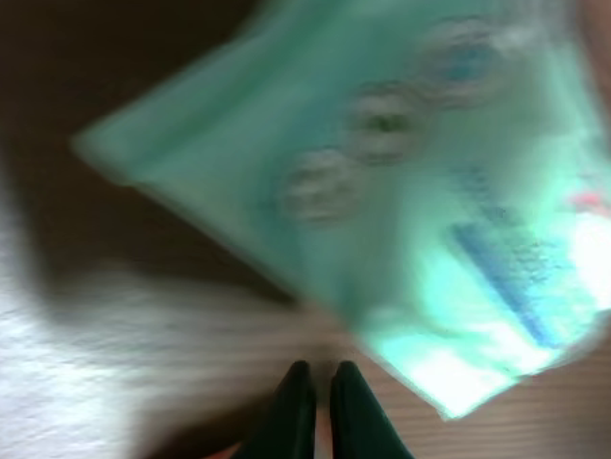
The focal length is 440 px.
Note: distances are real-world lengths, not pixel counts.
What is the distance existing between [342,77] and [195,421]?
0.092 meters

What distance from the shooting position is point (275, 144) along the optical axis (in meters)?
0.072

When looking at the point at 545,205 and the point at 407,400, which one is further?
the point at 407,400

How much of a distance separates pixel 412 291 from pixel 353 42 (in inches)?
2.00

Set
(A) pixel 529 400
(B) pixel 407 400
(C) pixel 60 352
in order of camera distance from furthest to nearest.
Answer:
1. (A) pixel 529 400
2. (B) pixel 407 400
3. (C) pixel 60 352

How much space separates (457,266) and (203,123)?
56mm

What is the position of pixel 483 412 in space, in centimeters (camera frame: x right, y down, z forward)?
(6.5, 6.7, 15.8)

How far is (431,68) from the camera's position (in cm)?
7.1

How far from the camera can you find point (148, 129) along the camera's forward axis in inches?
2.85

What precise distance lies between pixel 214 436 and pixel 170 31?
0.098 metres

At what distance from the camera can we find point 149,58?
3.08 inches

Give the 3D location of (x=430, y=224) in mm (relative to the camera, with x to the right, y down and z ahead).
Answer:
(24, -1, 83)

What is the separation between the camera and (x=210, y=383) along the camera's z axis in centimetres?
11.0

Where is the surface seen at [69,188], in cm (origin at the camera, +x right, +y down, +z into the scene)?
(-4.3, -0.7, 8.2)

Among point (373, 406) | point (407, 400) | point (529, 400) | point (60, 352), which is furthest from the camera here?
point (529, 400)

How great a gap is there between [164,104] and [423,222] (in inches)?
1.98

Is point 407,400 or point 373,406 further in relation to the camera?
point 407,400

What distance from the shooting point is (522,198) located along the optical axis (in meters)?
0.083

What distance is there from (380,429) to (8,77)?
0.081 metres

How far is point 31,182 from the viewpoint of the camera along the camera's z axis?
7.9 cm

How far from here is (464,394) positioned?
12.1 centimetres

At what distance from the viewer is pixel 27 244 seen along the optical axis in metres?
0.083

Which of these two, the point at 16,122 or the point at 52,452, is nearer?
the point at 16,122
